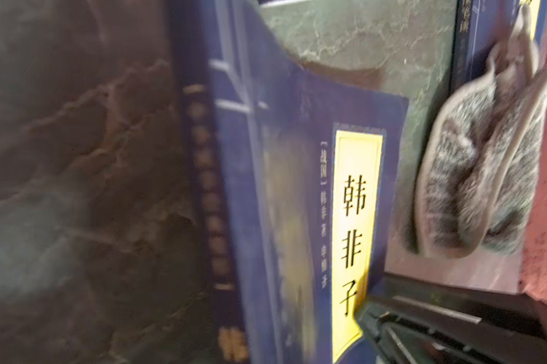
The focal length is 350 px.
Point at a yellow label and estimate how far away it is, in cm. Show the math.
Pixel: (357, 147)
Opposite edges: (341, 356), (359, 133)
Apparent span = √((359 − 341)² + (356 − 133)²) = 224 px
Actual span ≈ 8.8 cm
Distance = focal length × actual span ÷ apparent span = 350 × 8.8 ÷ 224 = 13.8 cm
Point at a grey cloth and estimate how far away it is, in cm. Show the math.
Pixel: (478, 176)
Opposite edges: (453, 258), (528, 22)
Apparent span = √((528 − 453)² + (258 − 22)²) = 248 px
Actual span ≈ 16.8 cm
Distance = focal length × actual span ÷ apparent span = 350 × 16.8 ÷ 248 = 23.7 cm
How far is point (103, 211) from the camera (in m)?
0.085
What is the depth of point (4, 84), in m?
0.068
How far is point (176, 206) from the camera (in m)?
0.099
